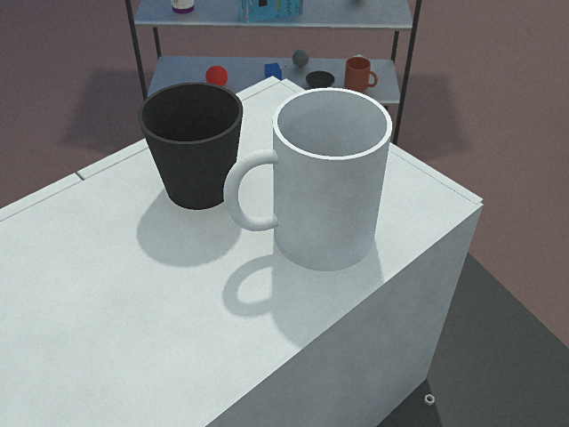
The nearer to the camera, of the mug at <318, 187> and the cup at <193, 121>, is the mug.
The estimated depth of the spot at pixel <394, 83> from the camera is one hundred ninety-five centimetres.
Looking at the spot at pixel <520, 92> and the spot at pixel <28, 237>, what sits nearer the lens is the spot at pixel <28, 237>.
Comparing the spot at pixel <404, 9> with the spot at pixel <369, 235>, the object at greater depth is the spot at pixel <404, 9>.
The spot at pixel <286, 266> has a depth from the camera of forty-five centimetres.
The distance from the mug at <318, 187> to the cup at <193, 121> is sixteen centimetres.
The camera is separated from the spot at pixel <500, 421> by sixty-five centimetres.
